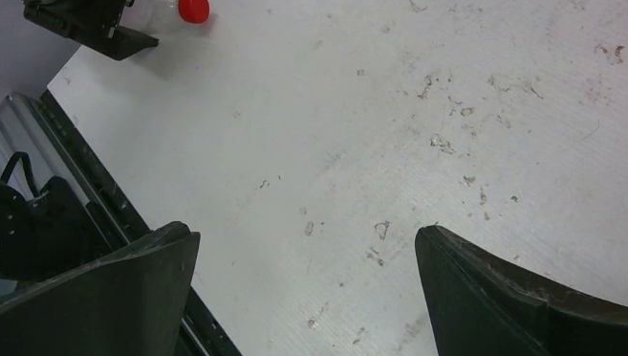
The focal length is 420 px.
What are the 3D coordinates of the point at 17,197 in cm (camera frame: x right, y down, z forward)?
(-23.8, 1.6, 33.0)

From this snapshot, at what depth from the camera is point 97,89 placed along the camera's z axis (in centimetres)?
50.1

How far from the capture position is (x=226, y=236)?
365 millimetres

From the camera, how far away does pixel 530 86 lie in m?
0.308

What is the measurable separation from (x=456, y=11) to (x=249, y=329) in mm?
314

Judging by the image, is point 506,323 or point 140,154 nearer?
point 506,323

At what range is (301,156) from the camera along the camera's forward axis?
1.188 feet

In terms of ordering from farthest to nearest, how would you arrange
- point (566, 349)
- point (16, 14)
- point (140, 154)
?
1. point (16, 14)
2. point (140, 154)
3. point (566, 349)

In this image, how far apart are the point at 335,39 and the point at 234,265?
22.5 cm

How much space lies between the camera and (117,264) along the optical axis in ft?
0.324

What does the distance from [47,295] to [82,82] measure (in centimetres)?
51.9

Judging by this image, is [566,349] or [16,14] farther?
[16,14]

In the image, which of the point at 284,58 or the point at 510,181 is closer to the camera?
the point at 510,181

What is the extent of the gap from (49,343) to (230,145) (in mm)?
335

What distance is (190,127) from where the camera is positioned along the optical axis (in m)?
0.424

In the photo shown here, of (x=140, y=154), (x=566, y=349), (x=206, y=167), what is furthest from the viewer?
(x=140, y=154)

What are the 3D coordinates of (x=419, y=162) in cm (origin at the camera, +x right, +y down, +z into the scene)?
(8.1, -1.2, 32.1)

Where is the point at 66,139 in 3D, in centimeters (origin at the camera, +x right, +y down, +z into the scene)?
(-29.8, -4.7, 49.6)

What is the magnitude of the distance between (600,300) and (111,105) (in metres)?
0.509

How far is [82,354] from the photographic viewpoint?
0.253 ft

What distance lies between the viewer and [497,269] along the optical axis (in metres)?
0.099

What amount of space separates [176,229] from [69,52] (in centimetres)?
56.9

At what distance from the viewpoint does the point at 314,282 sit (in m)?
0.320
